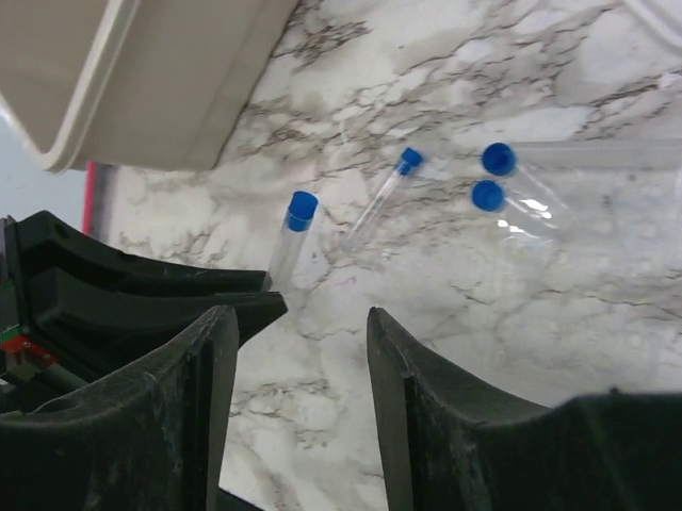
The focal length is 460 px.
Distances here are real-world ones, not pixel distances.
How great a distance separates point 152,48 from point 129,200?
0.780 ft

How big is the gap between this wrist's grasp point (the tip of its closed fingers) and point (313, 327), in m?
0.205

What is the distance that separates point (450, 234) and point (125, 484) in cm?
25.7

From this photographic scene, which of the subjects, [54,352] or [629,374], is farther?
[629,374]

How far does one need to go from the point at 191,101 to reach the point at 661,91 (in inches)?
11.75

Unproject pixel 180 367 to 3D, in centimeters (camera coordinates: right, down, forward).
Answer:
(-3.3, 2.3, 9.3)

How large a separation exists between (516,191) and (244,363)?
25.2 cm

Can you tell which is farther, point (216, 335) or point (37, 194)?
point (37, 194)

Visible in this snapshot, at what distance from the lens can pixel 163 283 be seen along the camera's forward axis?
209 millimetres

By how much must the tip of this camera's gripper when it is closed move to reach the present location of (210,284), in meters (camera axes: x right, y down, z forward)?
(-0.052, -0.005, 0.077)

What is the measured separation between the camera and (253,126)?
1.299 feet

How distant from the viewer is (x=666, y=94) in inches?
9.40

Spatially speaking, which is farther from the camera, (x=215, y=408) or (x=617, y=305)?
(x=617, y=305)

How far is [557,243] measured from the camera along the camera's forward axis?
0.262 meters

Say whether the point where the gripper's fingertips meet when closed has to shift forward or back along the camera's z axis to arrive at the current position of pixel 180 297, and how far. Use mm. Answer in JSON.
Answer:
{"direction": "forward", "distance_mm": 68}

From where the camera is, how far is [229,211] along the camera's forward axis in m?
0.407

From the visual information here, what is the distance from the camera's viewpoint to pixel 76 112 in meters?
0.279

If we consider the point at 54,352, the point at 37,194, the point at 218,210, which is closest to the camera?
the point at 54,352

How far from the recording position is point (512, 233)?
0.275 m

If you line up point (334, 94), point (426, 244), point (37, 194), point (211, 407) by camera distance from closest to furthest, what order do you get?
point (211, 407)
point (426, 244)
point (334, 94)
point (37, 194)

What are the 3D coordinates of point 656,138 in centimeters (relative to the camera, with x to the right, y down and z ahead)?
(15.9, -5.9, 24.0)

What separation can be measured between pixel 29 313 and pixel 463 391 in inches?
5.66

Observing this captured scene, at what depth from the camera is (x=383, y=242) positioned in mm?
321

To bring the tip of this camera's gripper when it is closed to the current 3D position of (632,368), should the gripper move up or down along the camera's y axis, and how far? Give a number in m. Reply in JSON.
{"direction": "down", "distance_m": 0.038}

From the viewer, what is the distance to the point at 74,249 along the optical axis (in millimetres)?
181

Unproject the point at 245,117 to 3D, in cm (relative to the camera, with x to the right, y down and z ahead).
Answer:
(-8.4, -12.1, 40.1)

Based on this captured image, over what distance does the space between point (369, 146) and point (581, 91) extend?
0.134 meters
